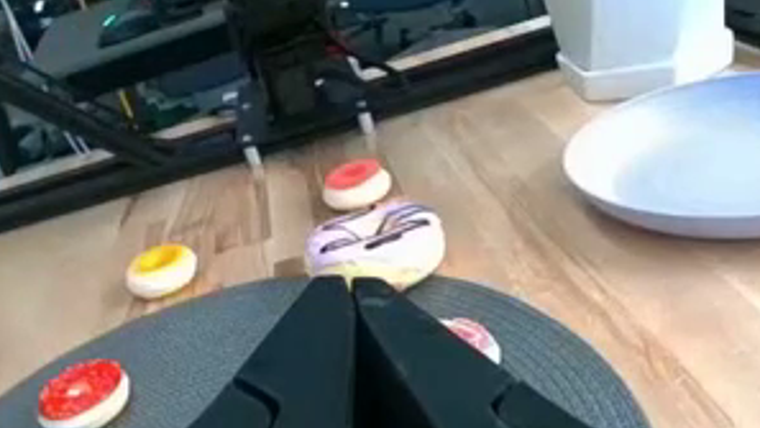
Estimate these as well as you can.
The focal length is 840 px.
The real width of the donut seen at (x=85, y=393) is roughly 48 millimeters.
